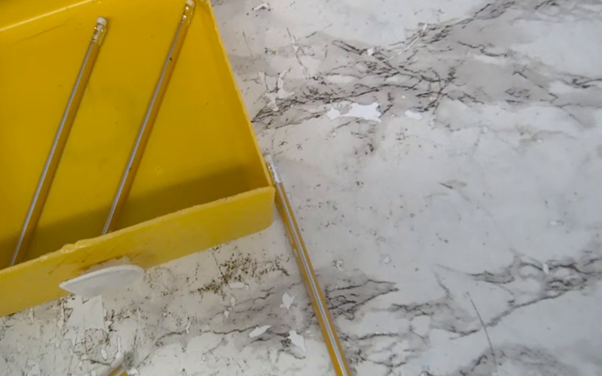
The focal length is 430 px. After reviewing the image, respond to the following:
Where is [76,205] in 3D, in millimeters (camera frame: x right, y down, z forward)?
(-140, 10, 250)

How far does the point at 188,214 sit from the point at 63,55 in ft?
0.594

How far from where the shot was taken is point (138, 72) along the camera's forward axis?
0.282m

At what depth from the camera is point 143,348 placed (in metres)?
0.231

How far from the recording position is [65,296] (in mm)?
232

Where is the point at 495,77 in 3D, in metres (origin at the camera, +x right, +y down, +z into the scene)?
(0.118, -0.065, 0.302)

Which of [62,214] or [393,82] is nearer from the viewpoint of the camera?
[62,214]

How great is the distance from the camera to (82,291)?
8.21 inches

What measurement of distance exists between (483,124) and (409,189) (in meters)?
0.061

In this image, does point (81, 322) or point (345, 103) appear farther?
point (345, 103)

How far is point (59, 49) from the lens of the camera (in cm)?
28.3

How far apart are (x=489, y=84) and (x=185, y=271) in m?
0.217

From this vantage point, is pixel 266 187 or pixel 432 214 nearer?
pixel 266 187

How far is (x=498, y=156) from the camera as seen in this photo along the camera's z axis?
0.284 metres

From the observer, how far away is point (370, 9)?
1.034ft

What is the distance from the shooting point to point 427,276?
0.257m

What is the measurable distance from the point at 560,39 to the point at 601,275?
141mm

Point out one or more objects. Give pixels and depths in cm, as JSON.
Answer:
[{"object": "loose gold pencil", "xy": [337, 348], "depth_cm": 23.5}]
